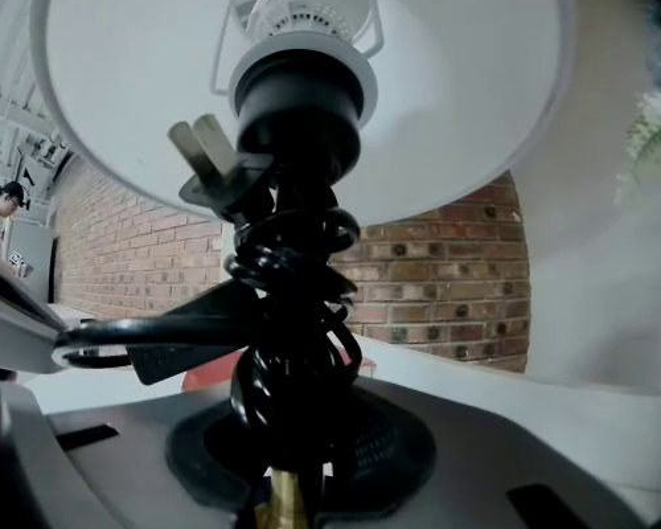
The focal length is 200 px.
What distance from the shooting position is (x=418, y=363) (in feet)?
0.750

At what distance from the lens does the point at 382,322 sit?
53.6 cm

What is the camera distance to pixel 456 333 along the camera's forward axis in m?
0.505

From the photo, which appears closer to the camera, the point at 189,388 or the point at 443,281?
the point at 189,388

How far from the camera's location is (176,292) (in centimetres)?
63.3

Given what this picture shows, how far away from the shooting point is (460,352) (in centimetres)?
49.6

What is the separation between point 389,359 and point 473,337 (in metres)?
0.403

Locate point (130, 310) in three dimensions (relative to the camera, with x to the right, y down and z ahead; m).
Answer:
(-0.947, 0.209, 0.662)

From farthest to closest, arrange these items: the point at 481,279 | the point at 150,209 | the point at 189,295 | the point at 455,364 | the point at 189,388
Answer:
the point at 150,209
the point at 189,295
the point at 481,279
the point at 455,364
the point at 189,388

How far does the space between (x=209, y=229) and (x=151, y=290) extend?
1.324 ft

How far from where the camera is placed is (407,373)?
23.8cm

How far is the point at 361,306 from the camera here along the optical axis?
0.548 m

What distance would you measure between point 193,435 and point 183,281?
0.783 m

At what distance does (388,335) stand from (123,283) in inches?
47.34

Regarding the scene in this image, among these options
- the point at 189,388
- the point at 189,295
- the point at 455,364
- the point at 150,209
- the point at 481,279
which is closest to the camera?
the point at 189,388

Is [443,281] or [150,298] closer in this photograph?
[443,281]

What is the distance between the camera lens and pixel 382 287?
0.547m

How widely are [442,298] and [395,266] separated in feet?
0.518

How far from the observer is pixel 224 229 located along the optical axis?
24.91 inches

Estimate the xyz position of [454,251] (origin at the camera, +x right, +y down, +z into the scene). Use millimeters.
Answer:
(353, -38, 534)

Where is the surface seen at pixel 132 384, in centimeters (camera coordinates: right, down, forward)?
(-32.8, 20.1, 20.6)

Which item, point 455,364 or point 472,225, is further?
point 472,225

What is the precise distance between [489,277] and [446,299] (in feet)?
0.509
